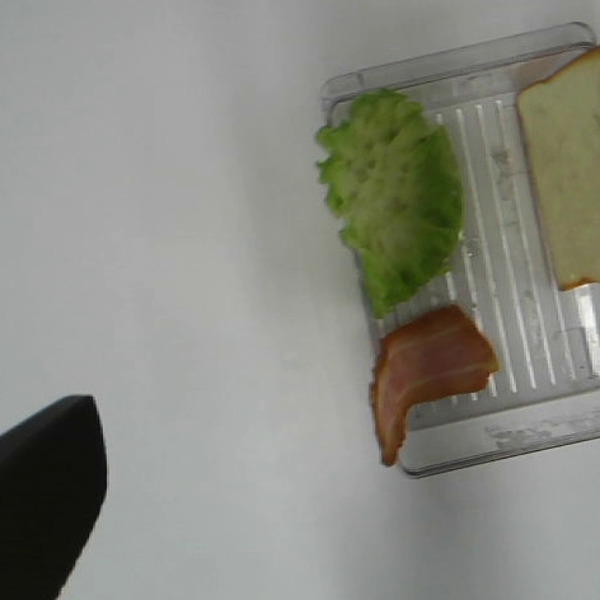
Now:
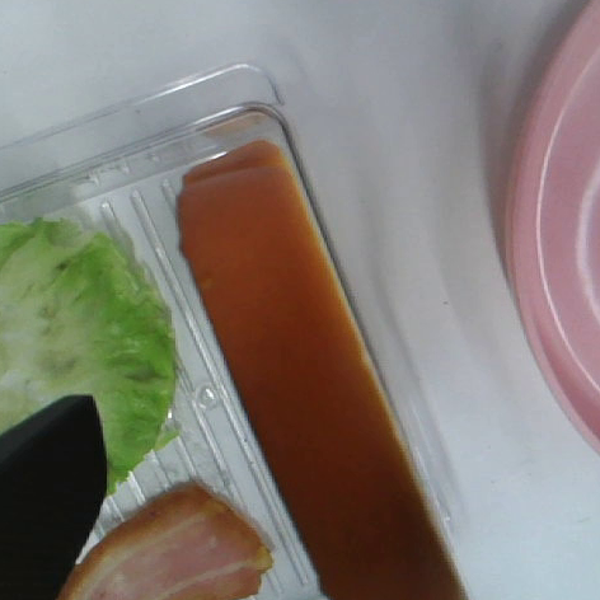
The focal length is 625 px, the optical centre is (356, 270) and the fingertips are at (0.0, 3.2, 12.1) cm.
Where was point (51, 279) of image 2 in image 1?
[412, 147]
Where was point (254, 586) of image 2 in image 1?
[483, 383]
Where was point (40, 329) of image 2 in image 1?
[398, 178]
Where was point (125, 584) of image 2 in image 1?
[402, 366]
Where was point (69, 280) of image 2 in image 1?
[420, 151]
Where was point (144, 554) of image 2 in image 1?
[414, 349]
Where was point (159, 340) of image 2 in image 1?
[454, 203]
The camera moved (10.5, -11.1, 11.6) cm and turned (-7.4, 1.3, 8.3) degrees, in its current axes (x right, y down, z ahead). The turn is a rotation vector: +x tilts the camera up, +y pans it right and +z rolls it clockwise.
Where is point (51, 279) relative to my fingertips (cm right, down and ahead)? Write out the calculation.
In image 1: (412, 147)
Lens distortion: small
Without the rotation = (412, 147) rotated by (7.4, -1.3, -8.3) degrees = (375, 55)
Parallax in x = 375 − 51 = 324 px
Pixels from centre = 375 − 356 = 19 px
Depth = (focal length × move right − pixels from centre × move ahead) / parallax = (625 × 10.5 − 19 × 11.6) / 324 = (6562.5 − 220.4) / 324 = 6342.1 / 324 = 19.6 cm
Right of the camera ≈ -9.4 cm
Down from the camera ≈ 0.3 cm
Offset = (right, down, depth) − fingertips = (-9.4, 0.3, 19.6) − (0.0, 3.2, 12.1) = (-9.4, -2.9, 7.5) cm
If I closed now, would that point be between the fingertips? no
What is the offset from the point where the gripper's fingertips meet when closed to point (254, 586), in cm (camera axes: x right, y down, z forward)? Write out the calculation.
In image 1: (483, 383)
Lens distortion: small
Without the rotation = (483, 383) rotated by (7.4, -1.3, -8.3) degrees = (476, 283)
Parallax in y = 283 − 586 = -303 px
Pixels from centre = 283 − 270 = 13 px
Depth = (focal length × move down − pixels from centre × move ahead) / parallax = (625 × (-11.1) − 13 × 11.6) / (-303) = (-6937.5 − 150.8) / (-303) = -7088.3 / (-303) = 23.4 cm
Right of the camera ≈ -3.7 cm
Down from the camera ≈ 11.7 cm
Offset = (right, down, depth) − fingertips = (-3.7, 11.7, 23.4) − (0.0, 3.2, 12.1) = (-3.7, 8.5, 11.3) cm
If I closed now, would that point be between the fingertips? no
